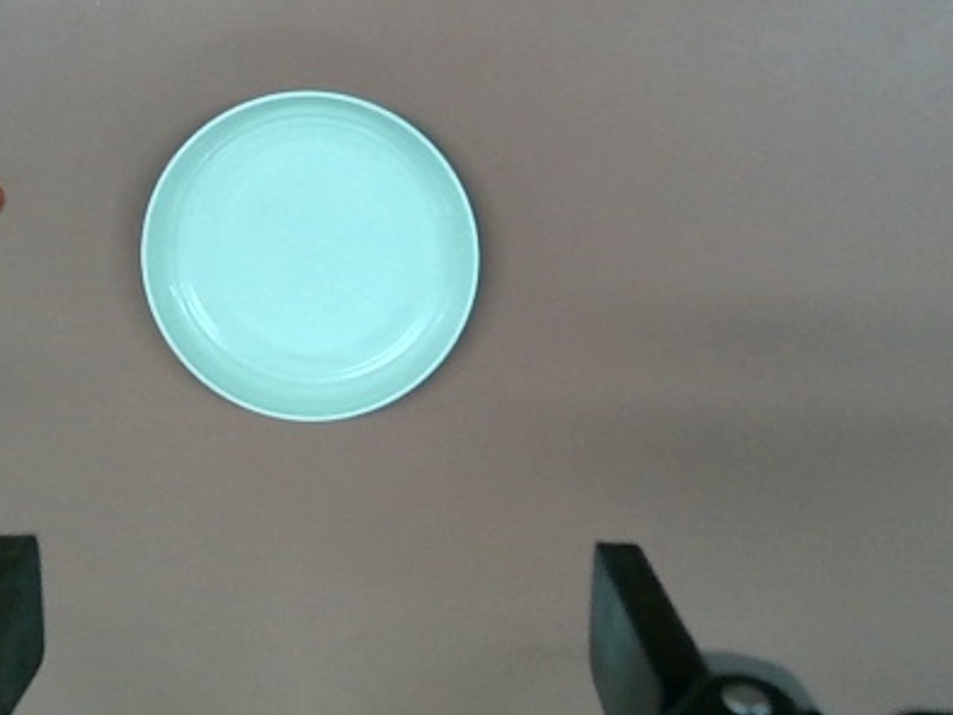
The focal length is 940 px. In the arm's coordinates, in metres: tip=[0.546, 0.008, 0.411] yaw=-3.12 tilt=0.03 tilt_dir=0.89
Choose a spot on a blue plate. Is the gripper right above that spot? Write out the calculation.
Blue plate: pixel (309, 224)
Spot straight below the gripper: (375, 226)
Error right in the picture ≈ -0.040 m
Error up in the picture ≈ 0.003 m
Picture right, in the arm's axes = (cos(yaw), sin(yaw)) = (cos(-3.12), sin(-3.12)) = (-1.000, -0.022)
Picture up, in the arm's axes = (-sin(yaw), cos(yaw)) = (0.022, -1.000)
Move = error right × picture right + error up × picture up = -0.040 × (-1.000, -0.022) + 0.003 × (0.022, -1.000) = (0.040, -0.002) m
Target = tip + move = (0.546, 0.008) + (0.040, -0.002) = (0.586, 0.006) m
Distance to move = √(0.040² + (-0.002)²) = 0.040 m
Lined up (within 0.02 m)? 0.040 ≥ 0.02, so no
